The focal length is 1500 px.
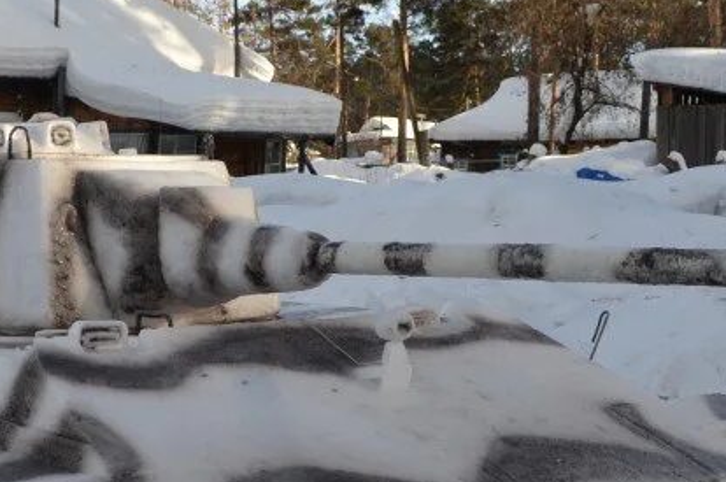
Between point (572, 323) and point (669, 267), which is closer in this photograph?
point (669, 267)

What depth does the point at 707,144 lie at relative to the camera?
2279 cm

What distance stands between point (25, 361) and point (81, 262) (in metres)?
1.00

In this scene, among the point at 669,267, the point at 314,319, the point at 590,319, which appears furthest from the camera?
the point at 590,319

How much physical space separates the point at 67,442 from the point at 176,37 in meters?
19.0

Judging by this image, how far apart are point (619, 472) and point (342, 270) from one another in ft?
3.02

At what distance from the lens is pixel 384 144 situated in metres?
54.9

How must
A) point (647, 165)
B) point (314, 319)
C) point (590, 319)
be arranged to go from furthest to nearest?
1. point (647, 165)
2. point (590, 319)
3. point (314, 319)

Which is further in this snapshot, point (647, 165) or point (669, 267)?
point (647, 165)

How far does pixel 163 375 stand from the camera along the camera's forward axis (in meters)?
3.71

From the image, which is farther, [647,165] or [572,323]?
[647,165]

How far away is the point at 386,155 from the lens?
2061 inches

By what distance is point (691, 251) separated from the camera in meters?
3.63

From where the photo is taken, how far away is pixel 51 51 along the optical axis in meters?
17.9

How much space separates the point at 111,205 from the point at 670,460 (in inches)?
70.6

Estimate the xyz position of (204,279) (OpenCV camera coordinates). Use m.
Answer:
(-0.46, 0.11, 4.33)

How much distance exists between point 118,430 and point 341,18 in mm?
46159

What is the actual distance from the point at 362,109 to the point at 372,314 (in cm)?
6508

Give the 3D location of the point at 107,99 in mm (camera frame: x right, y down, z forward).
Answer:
(-3053, -1707, 17831)

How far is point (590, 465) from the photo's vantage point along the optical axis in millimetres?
4091

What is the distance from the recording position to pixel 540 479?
3916 millimetres

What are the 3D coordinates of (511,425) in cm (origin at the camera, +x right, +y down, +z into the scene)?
(40, 51, 417)

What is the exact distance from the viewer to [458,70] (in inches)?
1783
